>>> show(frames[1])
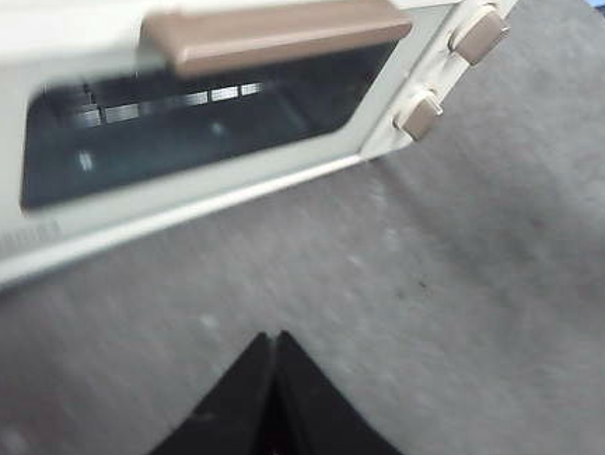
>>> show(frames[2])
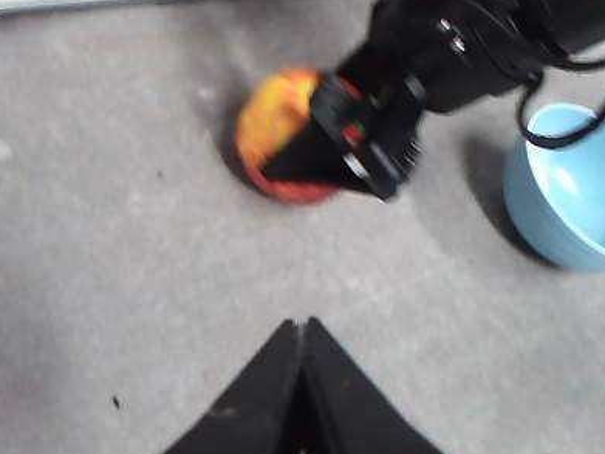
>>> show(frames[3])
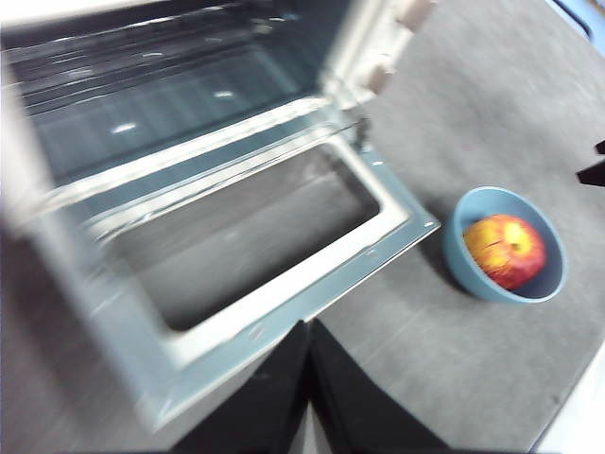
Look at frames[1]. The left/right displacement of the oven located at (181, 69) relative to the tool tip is 3.7 centimetres left.
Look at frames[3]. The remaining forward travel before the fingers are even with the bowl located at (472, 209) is 31.9 centimetres.
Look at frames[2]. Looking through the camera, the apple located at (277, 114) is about 37.1 centimetres away.
